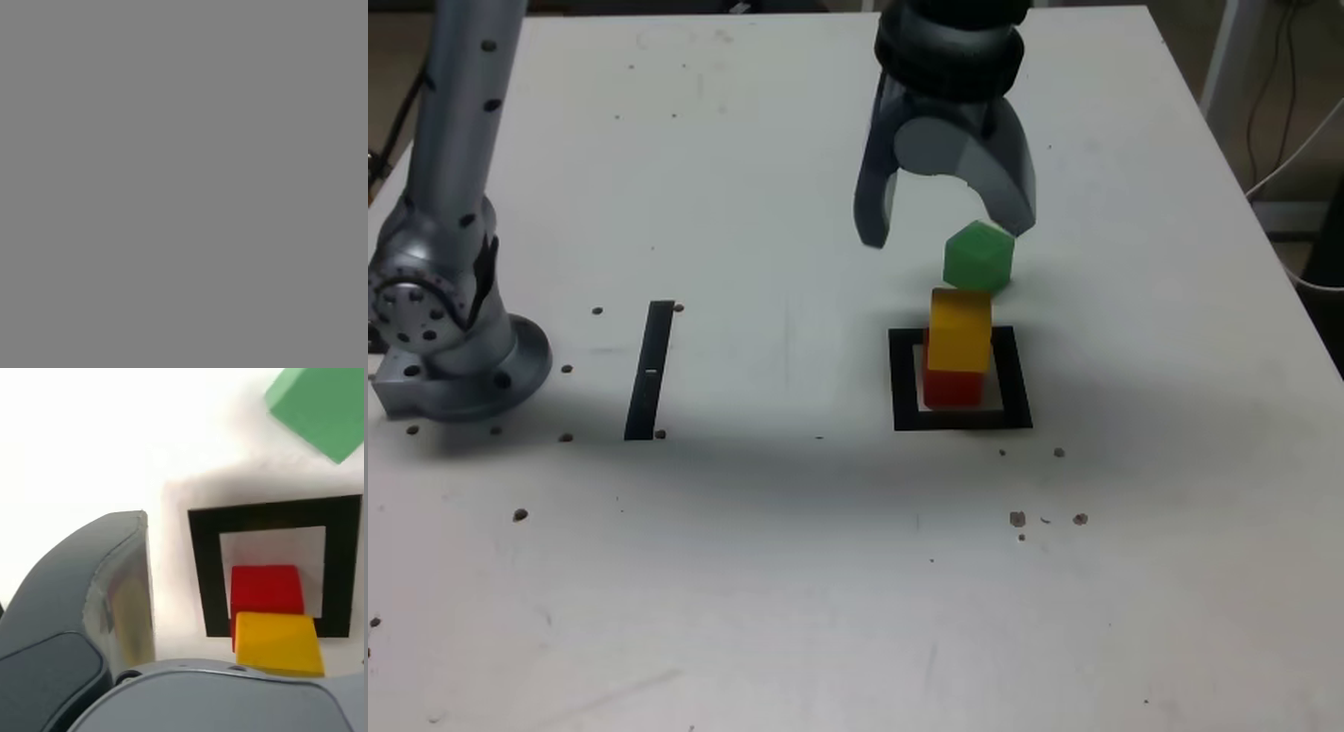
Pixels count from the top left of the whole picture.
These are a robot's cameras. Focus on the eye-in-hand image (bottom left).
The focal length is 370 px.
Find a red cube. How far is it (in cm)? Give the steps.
Position in the image: (267, 591)
Opposite edges: (230, 608), (303, 608)
Apparent size = 303 - 230 = 73 px
Actual size ≈ 4.0 cm
Distance = focal length · actual size / apparent size = 370 · 4.0 / 73 = 20.3 cm
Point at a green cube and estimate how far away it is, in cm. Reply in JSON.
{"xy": [340, 389], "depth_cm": 14.3}
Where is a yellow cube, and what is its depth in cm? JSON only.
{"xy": [278, 644], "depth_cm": 18.7}
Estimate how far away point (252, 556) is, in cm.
23.5
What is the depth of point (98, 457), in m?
0.224
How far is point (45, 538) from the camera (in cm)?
26.5
